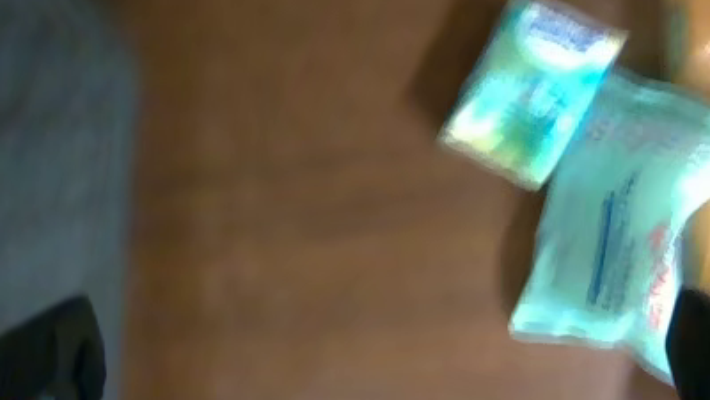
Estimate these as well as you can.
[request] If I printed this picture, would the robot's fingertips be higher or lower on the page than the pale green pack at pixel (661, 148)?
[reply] Lower.
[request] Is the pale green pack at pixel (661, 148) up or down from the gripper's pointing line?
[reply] Down.
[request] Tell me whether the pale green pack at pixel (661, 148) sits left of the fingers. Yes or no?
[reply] No.
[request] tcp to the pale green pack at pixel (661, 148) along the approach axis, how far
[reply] 0.143 meters.
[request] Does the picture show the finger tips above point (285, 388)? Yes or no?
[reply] Yes.
